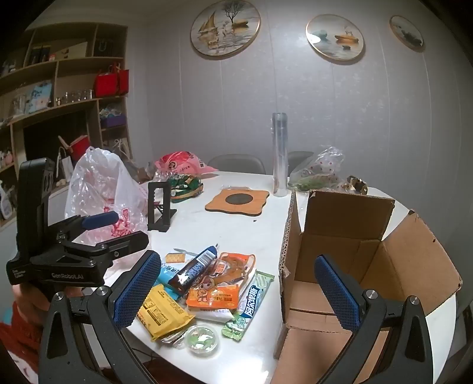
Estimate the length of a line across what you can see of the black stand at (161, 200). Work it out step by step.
Physical size ≈ 15.0 cm
Edges: (161, 232), (162, 181)
Size in pixels = sqrt((162 - 161)^2 + (232 - 181)^2) = 51 px
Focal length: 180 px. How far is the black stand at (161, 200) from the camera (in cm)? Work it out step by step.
Depth = focal length * physical size / size in pixels = 180 * 15.0 / 51 = 52.9 cm
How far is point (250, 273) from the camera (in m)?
0.330
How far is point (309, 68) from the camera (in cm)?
89.4
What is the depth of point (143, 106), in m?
1.474
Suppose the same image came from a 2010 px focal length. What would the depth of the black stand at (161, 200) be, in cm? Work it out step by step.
Depth = focal length * physical size / size in pixels = 2010 * 15.0 / 51 = 591.2 cm
